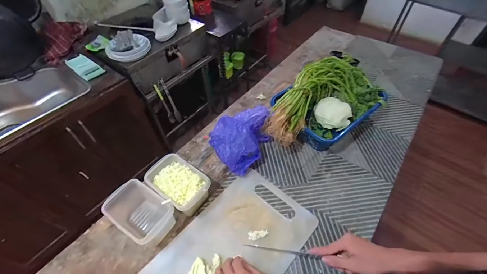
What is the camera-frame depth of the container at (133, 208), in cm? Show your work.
Edge pixels: (114, 191), (166, 234)
Actual size across the line of sight ~ 17.2 cm
Apparent size = sqrt((166 - 114)**2 + (234 - 191)**2) = 67 px
Focal length ~ 230 px
Distance = focal length * actual size / apparent size = 230 * 17.2 / 67 = 59.0 cm
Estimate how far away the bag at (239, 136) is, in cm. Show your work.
Edge pixels: (243, 111), (242, 176)
Actual size across the line of sight ~ 19.9 cm
Apparent size = sqrt((243 - 242)**2 + (176 - 111)**2) = 65 px
Distance = focal length * actual size / apparent size = 230 * 19.9 / 65 = 70.4 cm
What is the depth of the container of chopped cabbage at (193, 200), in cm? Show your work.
Edge pixels: (154, 164), (203, 204)
Actual size across the line of sight ~ 17.1 cm
Apparent size = sqrt((203 - 154)**2 + (204 - 164)**2) = 63 px
Distance = focal length * actual size / apparent size = 230 * 17.1 / 63 = 62.4 cm
